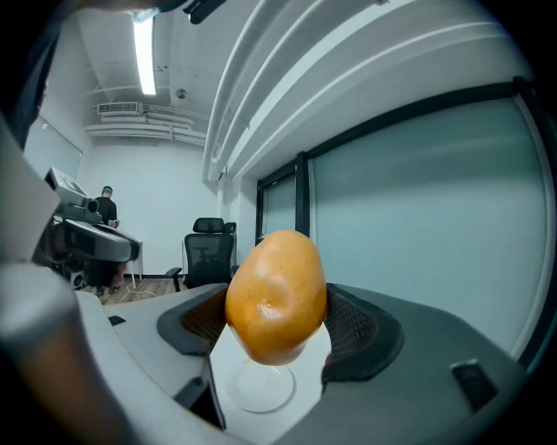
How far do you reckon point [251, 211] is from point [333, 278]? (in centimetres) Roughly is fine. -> 142
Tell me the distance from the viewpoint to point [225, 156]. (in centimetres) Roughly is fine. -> 158
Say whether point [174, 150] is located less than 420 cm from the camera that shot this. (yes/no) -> Yes
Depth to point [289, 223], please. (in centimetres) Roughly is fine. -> 144
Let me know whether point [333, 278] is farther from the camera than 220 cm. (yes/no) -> No
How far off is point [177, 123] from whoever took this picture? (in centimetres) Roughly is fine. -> 177
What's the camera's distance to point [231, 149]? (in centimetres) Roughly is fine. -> 140
